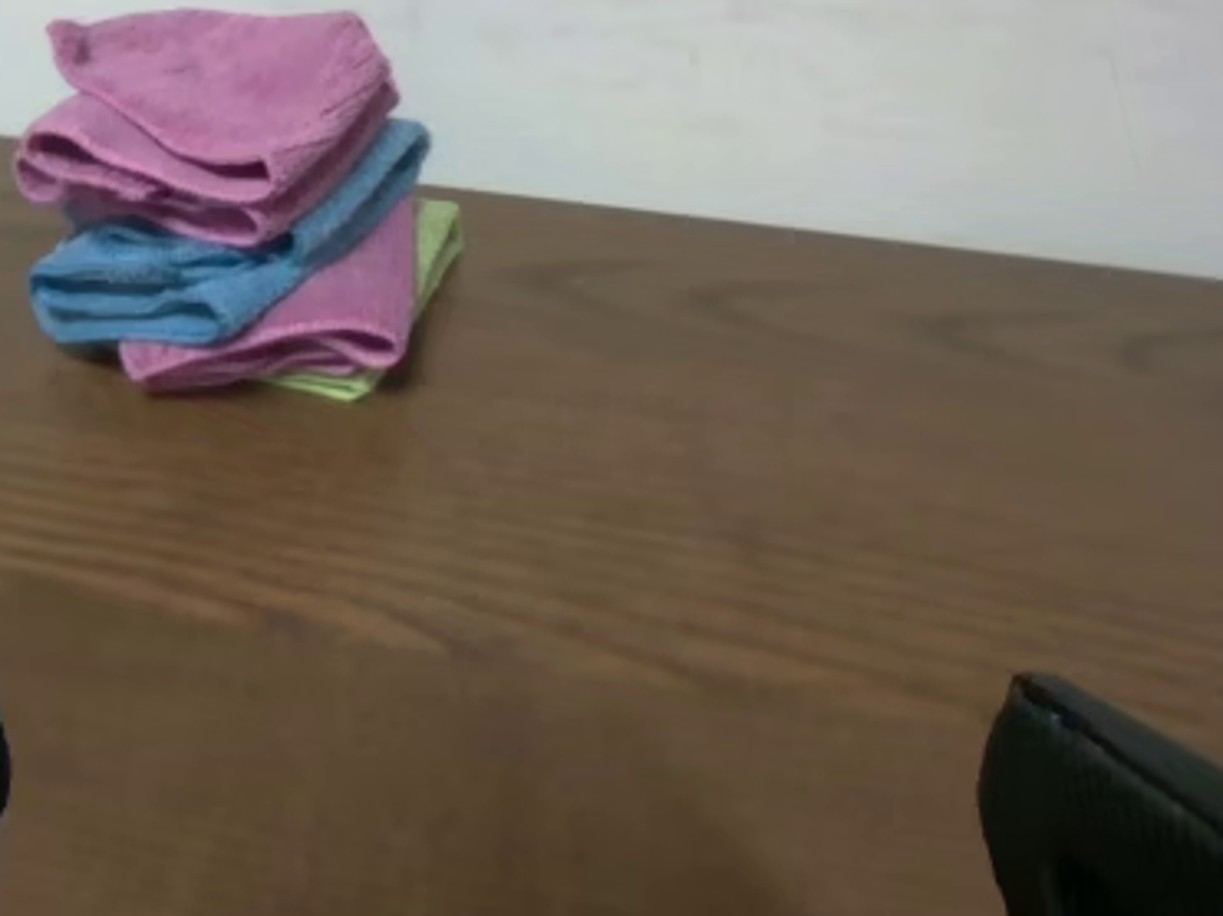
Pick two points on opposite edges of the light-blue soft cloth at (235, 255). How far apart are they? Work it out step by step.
Real span ≈ 15.9 cm
Opposite edges: (42, 323), (403, 197)
Span in the image = sqrt((403 - 42)^2 + (323 - 197)^2) = 382 px
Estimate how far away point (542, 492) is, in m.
0.395
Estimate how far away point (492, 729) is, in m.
0.301
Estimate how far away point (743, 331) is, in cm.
51.0
